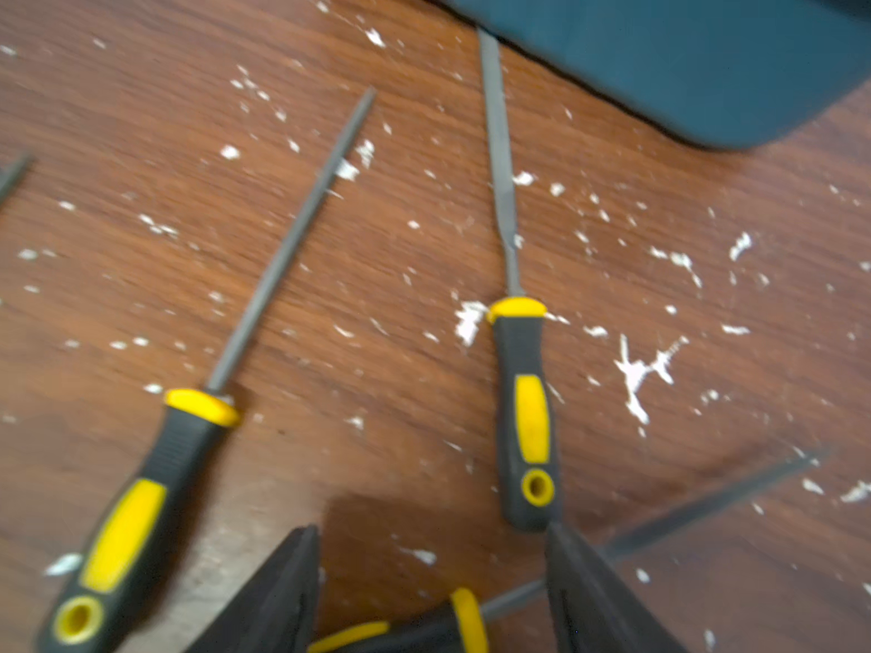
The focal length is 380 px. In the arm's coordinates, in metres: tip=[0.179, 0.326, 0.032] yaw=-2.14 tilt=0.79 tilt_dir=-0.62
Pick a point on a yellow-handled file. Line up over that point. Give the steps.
Yellow-handled file: at (409, 635)
Going straight down, the gripper lands at: (408, 540)
Error right in the picture: about -0.001 m
Error up in the picture: about -0.019 m
Picture right, in the arm's axes = (cos(yaw), sin(yaw)) = (cos(-2.14), sin(-2.14)) = (-0.539, -0.842)
Picture up, in the arm's axes = (-sin(yaw), cos(yaw)) = (0.842, -0.539)
Move = error right * picture right + error up * picture up = -0.001 * (-0.539, -0.842) + (-0.019) * (0.842, -0.539) = (-0.015, 0.011) m
Goal = tip + move = (0.179, 0.326) + (-0.015, 0.011) = (0.164, 0.337) m
Length of the move = sqrt((-0.015)^2 + 0.011^2) = 0.019 m
Lined up to begin with (within 0.02 m)? 0.019 < 0.02, so yes
